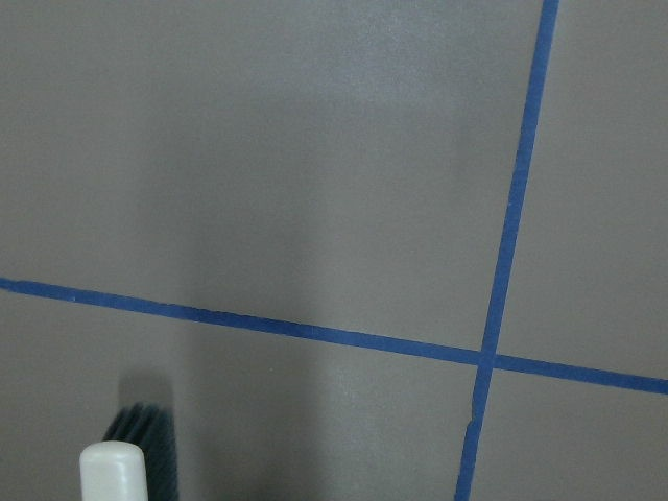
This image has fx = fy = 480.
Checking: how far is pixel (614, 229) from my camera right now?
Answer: 12.3 inches
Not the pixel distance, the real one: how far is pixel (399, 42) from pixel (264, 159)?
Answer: 4.5 inches
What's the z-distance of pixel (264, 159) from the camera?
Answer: 12.6 inches
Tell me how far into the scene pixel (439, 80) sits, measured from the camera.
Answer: 12.3 inches
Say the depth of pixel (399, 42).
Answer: 12.2 inches
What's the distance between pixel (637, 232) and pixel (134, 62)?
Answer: 13.7 inches
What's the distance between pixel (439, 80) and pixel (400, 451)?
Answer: 9.8 inches
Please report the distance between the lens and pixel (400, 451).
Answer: 13.1 inches
